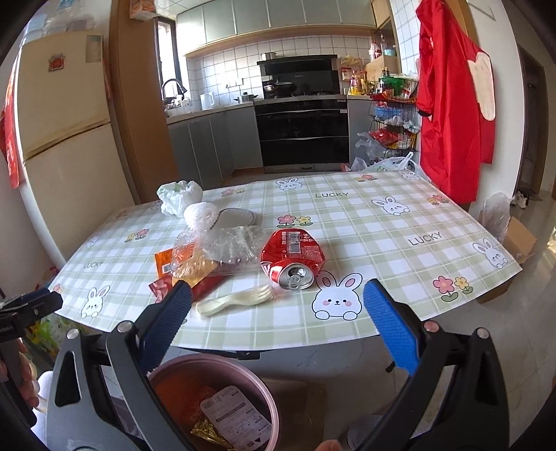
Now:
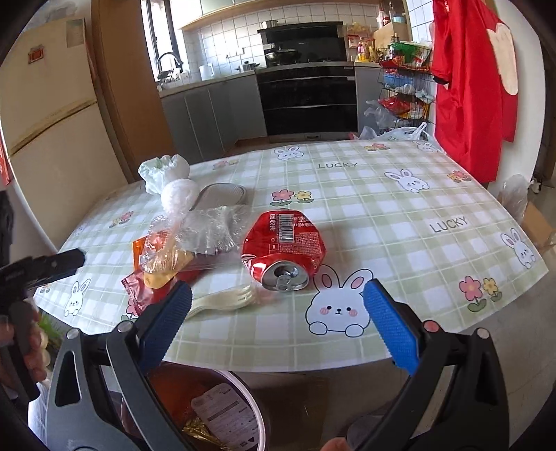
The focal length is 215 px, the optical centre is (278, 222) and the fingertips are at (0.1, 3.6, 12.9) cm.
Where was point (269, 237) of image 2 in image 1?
[281, 249]
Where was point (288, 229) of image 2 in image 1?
[295, 243]
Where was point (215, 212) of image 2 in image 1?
[235, 230]
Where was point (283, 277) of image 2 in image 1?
[294, 276]
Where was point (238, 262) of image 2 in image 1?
[255, 269]
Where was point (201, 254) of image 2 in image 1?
[225, 262]
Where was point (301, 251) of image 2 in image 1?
[307, 258]
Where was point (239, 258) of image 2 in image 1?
[258, 265]
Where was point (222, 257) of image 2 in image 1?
[242, 266]
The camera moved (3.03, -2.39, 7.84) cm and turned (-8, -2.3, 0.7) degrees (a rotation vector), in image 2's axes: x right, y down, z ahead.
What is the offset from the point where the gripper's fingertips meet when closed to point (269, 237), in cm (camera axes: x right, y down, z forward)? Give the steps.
Match in image 1: (281, 249)
Lens distortion: small
With the camera's turn undone = (281, 249) rotated by (8, 2.3, -0.7) degrees = (290, 219)
Shift in x = 290 − 269 = 21 px
Pixels from centre = 290 − 278 = 12 px
Depth = (focal length × move right − pixels from centre × move ahead) / shift = (215 × 3.03 − 12 × 7.84) / 21 = (651.45 − 94.08) / 21 = 557.37 / 21 = 26.5 cm
Right of the camera = (x − centre x) × depth / focal length = (269 − 278) × 26.5 / 215 = -1.1 cm
Down from the camera = (y − centre y) × depth / focal length = (237 − 222) × 26.5 / 215 = 1.8 cm
Offset = (right, down, depth) − fingertips = (-1.1, 1.8, 26.5) − (0.1, 3.6, 12.9) = (-1.2, -1.8, 13.6) cm
Would closing now pinch that exact spot? no
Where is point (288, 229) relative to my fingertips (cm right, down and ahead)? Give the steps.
Match in image 1: (295, 243)
Lens distortion: small
With the camera's turn undone = (295, 243) rotated by (8, 2.3, -0.7) degrees = (304, 213)
Shift in x = 304 − 288 = 16 px
Pixels from centre = 304 − 278 = 26 px
Depth = (focal length × move right − pixels from centre × move ahead) / shift = (215 × 3.03 − 26 × 7.84) / 16 = (651.45 − 203.84) / 16 = 447.61 / 16 = 28.0 cm
Right of the camera = (x − centre x) × depth / focal length = (288 − 278) × 28.0 / 215 = 1.3 cm
Down from the camera = (y − centre y) × depth / focal length = (229 − 222) × 28.0 / 215 = 0.9 cm
Offset = (right, down, depth) − fingertips = (1.3, 0.9, 28.0) − (0.1, 3.6, 12.9) = (1.2, -2.7, 15.1) cm
Would closing now pinch that exact spot? no
